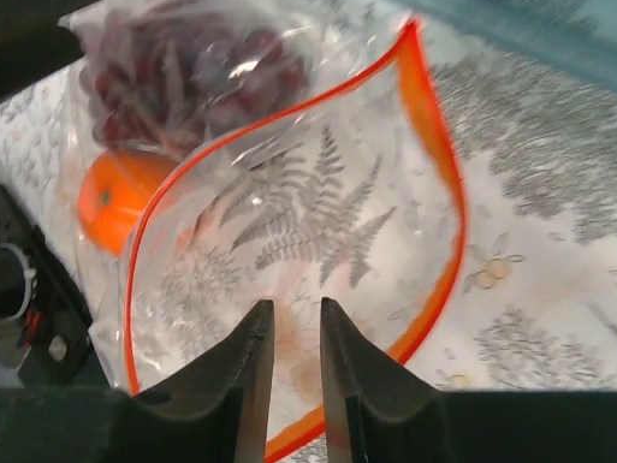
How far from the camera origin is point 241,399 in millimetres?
77

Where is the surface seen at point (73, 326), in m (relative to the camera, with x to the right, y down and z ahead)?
(-0.189, 0.077, 0.374)

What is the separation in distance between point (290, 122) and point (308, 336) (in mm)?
122

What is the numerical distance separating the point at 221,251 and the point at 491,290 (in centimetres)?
16.3

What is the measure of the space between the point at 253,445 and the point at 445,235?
16.3 centimetres

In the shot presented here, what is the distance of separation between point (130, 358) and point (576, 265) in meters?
0.286

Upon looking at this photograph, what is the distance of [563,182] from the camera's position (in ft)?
0.683

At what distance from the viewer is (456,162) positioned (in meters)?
0.231

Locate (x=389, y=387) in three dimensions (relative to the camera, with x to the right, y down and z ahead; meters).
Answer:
(0.014, 0.026, 0.079)

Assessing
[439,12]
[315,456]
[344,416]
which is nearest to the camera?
[344,416]

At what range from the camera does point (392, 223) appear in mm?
247

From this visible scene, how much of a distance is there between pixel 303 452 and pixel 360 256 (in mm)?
121

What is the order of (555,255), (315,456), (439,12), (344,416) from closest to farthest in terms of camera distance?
(344,416)
(555,255)
(439,12)
(315,456)

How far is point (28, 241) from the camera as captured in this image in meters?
0.402

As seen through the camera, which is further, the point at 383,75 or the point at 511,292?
the point at 383,75

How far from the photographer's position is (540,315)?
0.211m

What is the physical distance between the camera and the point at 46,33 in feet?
0.617

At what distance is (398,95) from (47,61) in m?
0.162

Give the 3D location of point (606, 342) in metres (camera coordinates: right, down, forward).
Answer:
(0.126, 0.047, 0.199)

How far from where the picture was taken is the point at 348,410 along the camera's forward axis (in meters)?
0.073

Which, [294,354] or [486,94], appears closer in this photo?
[486,94]

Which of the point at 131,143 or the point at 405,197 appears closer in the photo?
the point at 405,197

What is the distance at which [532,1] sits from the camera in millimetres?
216
